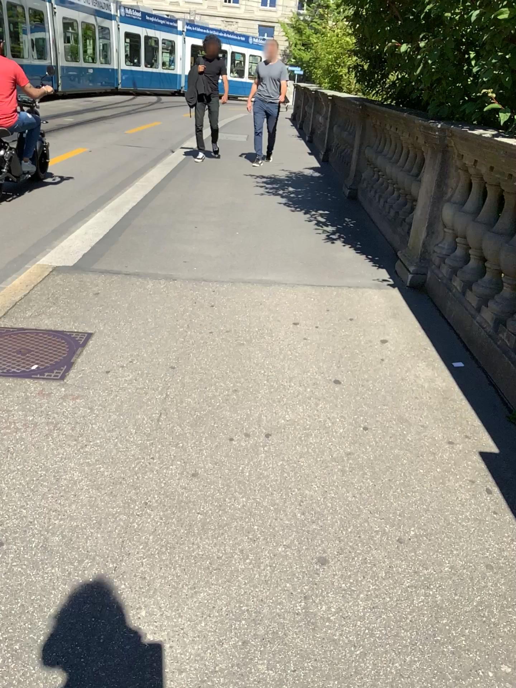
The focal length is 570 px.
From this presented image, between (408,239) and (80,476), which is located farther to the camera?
(408,239)

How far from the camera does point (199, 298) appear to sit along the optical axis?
11.6 ft

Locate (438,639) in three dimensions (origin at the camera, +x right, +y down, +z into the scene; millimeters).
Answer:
(460, 766, 1474)

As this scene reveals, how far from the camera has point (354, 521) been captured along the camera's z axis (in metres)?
1.85

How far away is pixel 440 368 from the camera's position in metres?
2.90

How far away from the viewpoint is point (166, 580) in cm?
159

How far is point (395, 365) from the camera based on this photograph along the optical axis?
2898 millimetres

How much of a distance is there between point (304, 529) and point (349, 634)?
0.38m

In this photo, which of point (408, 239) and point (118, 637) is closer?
point (118, 637)

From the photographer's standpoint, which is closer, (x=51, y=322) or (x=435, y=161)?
(x=51, y=322)

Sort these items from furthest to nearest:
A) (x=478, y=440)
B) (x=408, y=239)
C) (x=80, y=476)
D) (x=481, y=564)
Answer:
(x=408, y=239)
(x=478, y=440)
(x=80, y=476)
(x=481, y=564)

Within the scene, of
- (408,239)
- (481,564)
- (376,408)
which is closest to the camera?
(481,564)

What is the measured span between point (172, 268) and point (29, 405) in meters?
1.83

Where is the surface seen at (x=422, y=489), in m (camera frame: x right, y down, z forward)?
(0.57, 0.52, 2.02)

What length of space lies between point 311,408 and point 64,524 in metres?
1.12

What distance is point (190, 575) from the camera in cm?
161

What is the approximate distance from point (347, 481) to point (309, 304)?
1.70 meters

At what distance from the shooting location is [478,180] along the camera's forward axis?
10.7ft

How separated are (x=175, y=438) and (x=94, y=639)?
87 cm

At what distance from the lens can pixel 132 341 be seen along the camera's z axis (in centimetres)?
294

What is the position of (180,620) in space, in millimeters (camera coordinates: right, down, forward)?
(-204, 720, 1479)

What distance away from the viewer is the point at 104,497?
1883mm

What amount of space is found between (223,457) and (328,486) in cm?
40
